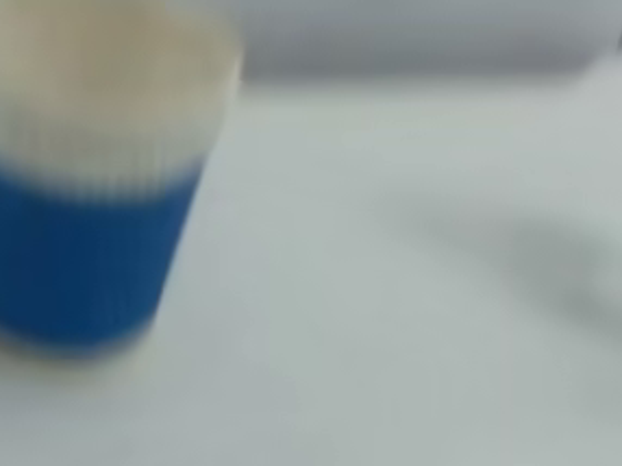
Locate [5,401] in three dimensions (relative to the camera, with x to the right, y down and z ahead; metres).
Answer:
(-0.085, 0.047, 0.364)

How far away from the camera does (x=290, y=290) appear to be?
442 millimetres

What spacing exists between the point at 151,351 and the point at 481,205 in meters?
0.183

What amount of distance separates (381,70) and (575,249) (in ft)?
0.596

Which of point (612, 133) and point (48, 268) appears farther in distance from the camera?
point (612, 133)

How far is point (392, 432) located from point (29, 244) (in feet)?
0.394

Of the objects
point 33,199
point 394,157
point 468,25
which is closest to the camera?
point 33,199

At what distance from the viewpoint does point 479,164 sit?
1.838ft

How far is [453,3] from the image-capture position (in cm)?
67.6

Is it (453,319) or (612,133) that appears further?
(612,133)

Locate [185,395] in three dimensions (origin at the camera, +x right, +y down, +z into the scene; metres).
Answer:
(-0.036, 0.047, 0.384)

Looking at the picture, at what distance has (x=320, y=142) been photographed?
540 millimetres

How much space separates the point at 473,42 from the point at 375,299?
270 millimetres

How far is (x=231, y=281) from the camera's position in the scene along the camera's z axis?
0.438 meters

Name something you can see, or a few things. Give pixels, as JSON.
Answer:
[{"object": "blue paper cup", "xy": [83, 168]}]

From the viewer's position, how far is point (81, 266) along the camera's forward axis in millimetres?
372

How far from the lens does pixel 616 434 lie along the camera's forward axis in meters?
0.421

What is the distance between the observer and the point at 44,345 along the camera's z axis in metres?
0.383
